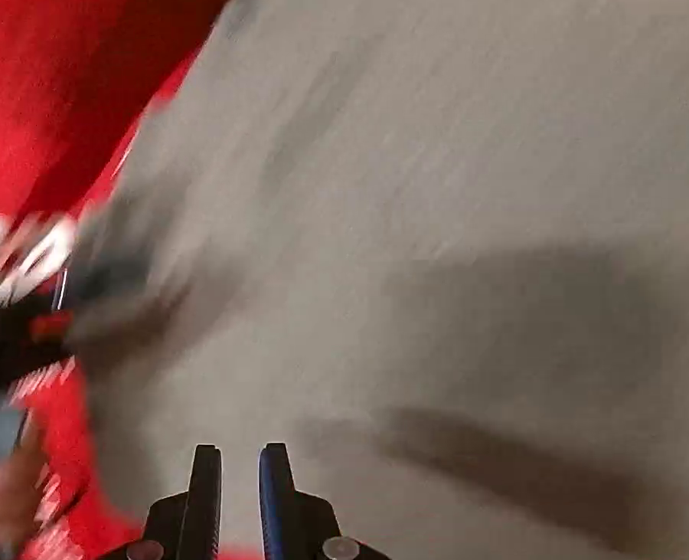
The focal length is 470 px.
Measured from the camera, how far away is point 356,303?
198 millimetres

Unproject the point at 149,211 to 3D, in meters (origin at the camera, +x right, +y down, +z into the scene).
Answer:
(-0.127, -0.048, 0.294)

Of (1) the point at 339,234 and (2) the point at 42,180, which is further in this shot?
(2) the point at 42,180

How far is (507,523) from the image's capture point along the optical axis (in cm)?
14.9

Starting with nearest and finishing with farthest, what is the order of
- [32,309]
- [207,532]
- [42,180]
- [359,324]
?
[207,532], [32,309], [359,324], [42,180]

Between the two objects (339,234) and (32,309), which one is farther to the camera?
(339,234)

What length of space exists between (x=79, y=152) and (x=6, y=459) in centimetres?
27.8

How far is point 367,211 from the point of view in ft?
0.652

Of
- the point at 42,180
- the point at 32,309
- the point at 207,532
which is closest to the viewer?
the point at 207,532

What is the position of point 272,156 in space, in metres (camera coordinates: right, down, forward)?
(-0.034, -0.063, 0.234)

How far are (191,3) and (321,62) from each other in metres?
0.099

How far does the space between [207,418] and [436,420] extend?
0.458 ft

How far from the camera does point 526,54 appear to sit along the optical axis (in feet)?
0.519

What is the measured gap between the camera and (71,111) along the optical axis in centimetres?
30.0

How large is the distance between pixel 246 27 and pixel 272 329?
175mm

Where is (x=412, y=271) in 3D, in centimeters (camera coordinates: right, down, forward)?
(2.7, -0.4, 18.5)

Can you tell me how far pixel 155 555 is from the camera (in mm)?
64

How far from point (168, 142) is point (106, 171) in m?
0.146

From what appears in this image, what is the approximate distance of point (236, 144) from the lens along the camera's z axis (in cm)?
25.0

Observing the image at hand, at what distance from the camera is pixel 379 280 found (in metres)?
0.193

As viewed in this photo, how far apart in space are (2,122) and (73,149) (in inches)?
2.75

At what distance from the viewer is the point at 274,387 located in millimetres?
222

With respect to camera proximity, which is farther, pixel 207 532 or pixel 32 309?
pixel 32 309
